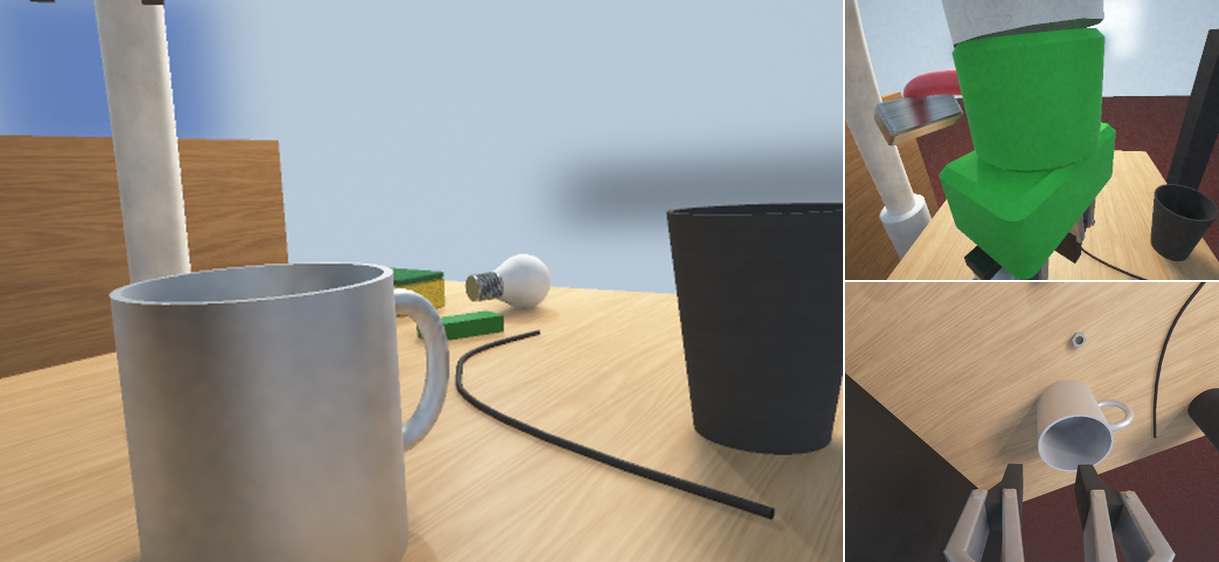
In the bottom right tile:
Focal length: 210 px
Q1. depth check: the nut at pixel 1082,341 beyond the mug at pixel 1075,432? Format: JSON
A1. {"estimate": false}

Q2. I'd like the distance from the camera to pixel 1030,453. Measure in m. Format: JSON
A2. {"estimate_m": 0.387}

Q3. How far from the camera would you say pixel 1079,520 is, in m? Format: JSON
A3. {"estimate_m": 2.202}

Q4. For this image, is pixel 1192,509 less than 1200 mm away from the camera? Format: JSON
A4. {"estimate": false}

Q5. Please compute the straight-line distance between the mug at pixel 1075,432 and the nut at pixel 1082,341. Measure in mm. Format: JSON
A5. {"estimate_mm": 139}

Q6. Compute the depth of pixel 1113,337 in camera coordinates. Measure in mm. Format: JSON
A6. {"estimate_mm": 270}

